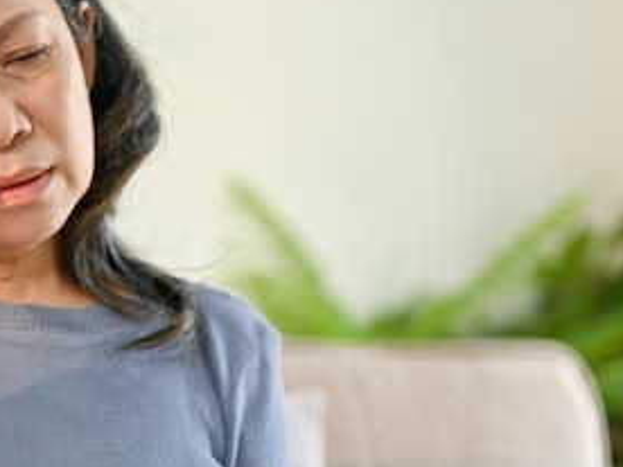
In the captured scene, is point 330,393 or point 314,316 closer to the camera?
point 330,393

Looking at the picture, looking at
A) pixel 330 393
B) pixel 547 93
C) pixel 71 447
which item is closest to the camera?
pixel 71 447

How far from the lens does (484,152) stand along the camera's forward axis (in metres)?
4.23

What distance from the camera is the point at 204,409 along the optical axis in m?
1.62

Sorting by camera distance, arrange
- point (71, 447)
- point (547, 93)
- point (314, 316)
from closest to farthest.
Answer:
point (71, 447)
point (314, 316)
point (547, 93)

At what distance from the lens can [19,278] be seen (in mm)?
1610

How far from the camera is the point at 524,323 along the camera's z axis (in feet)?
13.5

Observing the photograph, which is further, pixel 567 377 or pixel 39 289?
pixel 567 377

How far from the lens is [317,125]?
13.1 ft

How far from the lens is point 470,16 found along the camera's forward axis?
165 inches

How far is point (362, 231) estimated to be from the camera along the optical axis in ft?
13.3

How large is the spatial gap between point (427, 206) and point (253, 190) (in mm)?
489

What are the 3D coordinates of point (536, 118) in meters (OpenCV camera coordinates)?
(0.52, -0.27, 4.30)

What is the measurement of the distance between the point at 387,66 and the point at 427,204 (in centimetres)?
32

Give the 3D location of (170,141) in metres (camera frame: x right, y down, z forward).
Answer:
(-0.29, -0.19, 3.79)

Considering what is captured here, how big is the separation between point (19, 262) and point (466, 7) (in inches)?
106

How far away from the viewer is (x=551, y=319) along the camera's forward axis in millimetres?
4088

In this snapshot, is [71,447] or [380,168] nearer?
[71,447]

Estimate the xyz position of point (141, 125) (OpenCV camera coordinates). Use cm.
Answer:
(-16, -10, 171)

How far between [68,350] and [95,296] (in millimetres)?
80

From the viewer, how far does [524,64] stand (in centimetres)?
429

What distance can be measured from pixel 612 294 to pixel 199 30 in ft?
3.65

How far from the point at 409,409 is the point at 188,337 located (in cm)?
65
